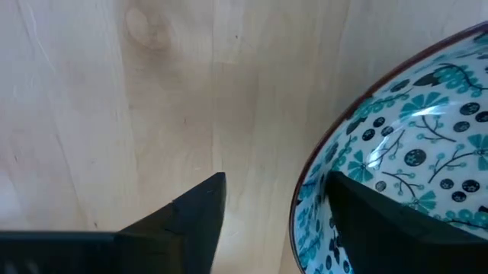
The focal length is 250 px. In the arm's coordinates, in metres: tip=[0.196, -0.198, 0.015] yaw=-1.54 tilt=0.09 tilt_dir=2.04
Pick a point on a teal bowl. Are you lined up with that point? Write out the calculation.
Teal bowl: at (396, 175)
Spot straight below the gripper: (269, 153)
Error right in the picture ≈ 0.057 m
Error up in the picture ≈ 0.002 m
Picture right, in the arm's axes = (cos(yaw), sin(yaw)) = (cos(-1.54), sin(-1.54)) = (0.031, -1.000)
Picture up, in the arm's axes = (-sin(yaw), cos(yaw)) = (1.000, 0.031)
Move = error right * picture right + error up * picture up = 0.057 * (0.031, -1.000) + 0.002 * (1.000, 0.031) = (0.004, -0.057) m
Goal = tip + move = (0.196, -0.198) + (0.004, -0.057) = (0.200, -0.255) m
Length of the move = sqrt(0.004^2 + (-0.057)^2) = 0.057 m
Lined up (within 0.02 m)? 0.057 >= 0.02, so no
